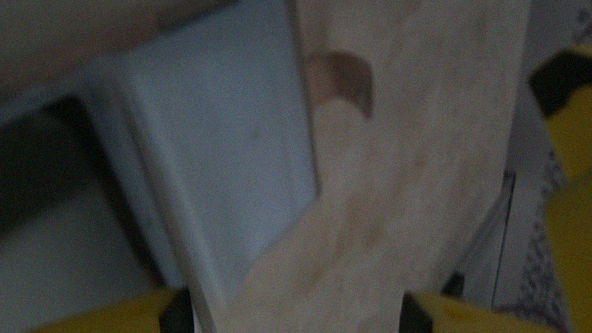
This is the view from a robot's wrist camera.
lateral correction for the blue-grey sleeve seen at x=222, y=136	Left
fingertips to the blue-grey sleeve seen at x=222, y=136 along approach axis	0.06 metres
